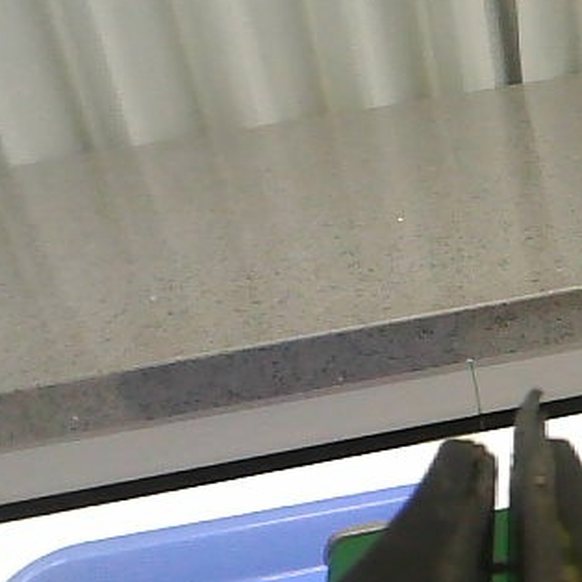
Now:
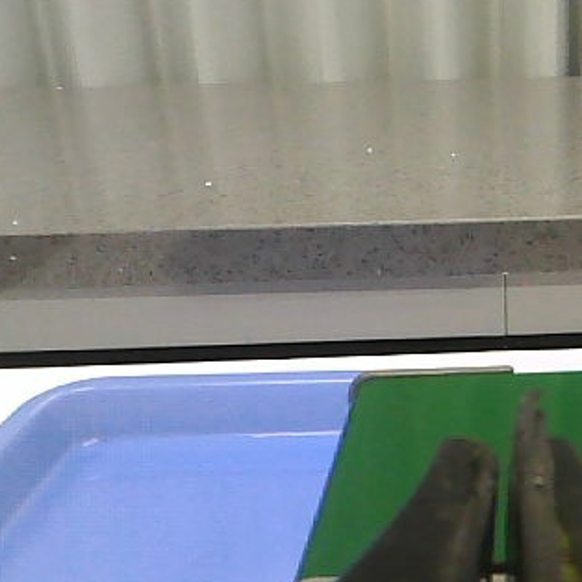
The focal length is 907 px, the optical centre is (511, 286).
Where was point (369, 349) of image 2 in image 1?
[342, 450]
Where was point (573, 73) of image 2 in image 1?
[513, 80]
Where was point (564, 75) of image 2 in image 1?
[503, 84]
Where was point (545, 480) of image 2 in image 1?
on the gripper
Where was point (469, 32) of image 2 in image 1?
[401, 55]
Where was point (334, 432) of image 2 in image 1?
[317, 570]
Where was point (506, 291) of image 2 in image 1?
[474, 372]
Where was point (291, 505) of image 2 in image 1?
out of view
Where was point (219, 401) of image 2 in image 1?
[196, 556]
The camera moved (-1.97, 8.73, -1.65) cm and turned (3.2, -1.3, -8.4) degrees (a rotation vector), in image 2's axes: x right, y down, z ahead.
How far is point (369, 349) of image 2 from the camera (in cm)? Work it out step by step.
Match in image 1: (342, 450)
Lens distortion: small
Without the rotation = (342, 450) rotated by (-3.2, 1.3, 8.4) degrees = (335, 477)
Disparity in y = 477 - 349 = 128 px
Pixels from centre = 477 - 286 = 191 px
Depth = (focal length * move down - pixels from centre * move ahead) / disparity = (907 * 8.73 - 191 * (-1.65)) / 128 = (7918.11 - (-315.15)) / 128 = 8233.26 / 128 = 64.3 cm
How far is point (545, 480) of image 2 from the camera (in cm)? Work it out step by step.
Match in image 1: it moves with the camera, so can't triangulate
Estimated depth: about 10.3 cm
